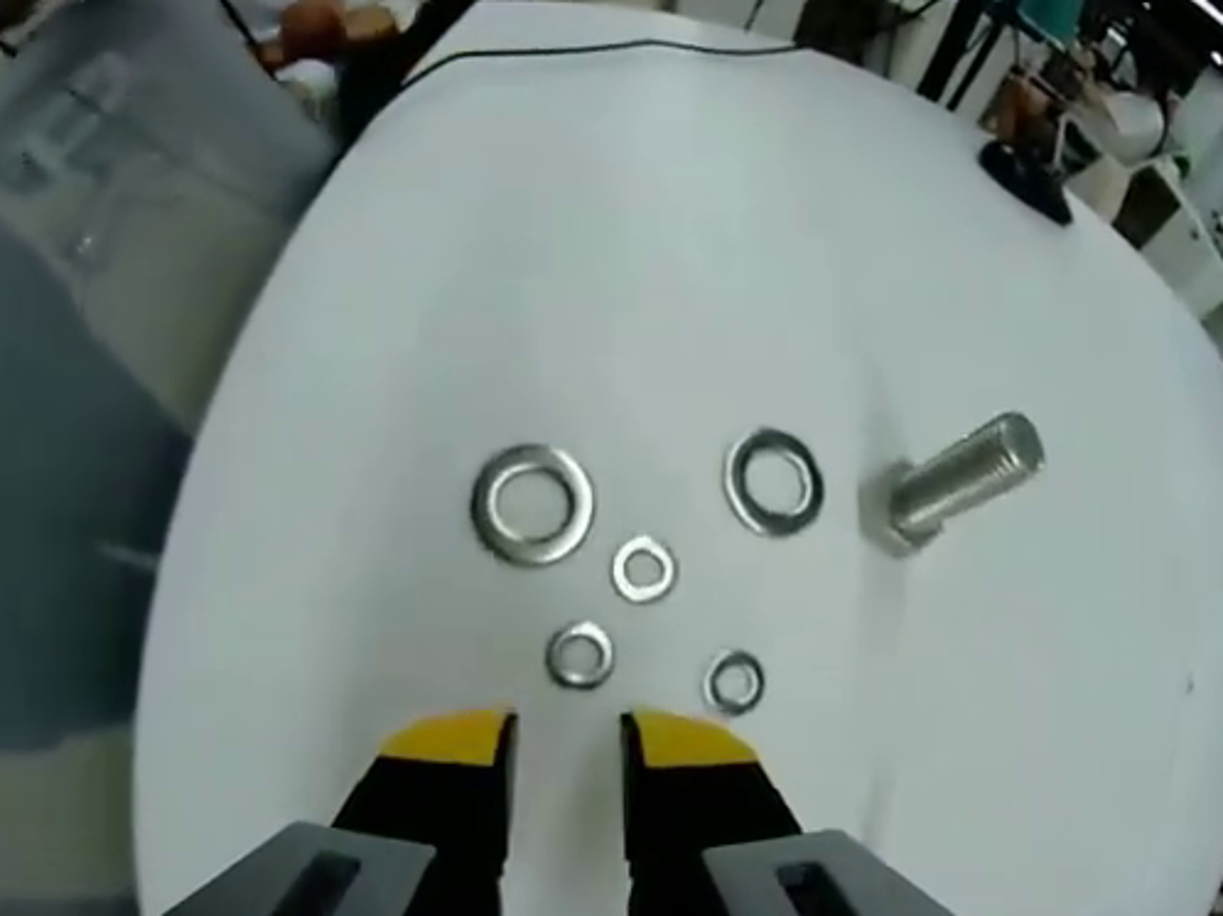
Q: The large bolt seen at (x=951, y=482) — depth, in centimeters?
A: About 11.2 centimeters.
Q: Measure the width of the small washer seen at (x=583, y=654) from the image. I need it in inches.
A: 0.7 inches
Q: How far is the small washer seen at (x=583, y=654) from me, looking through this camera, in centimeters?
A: Its depth is about 13.9 centimeters.
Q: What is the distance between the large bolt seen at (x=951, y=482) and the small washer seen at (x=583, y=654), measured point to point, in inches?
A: Approximately 4.5 inches.
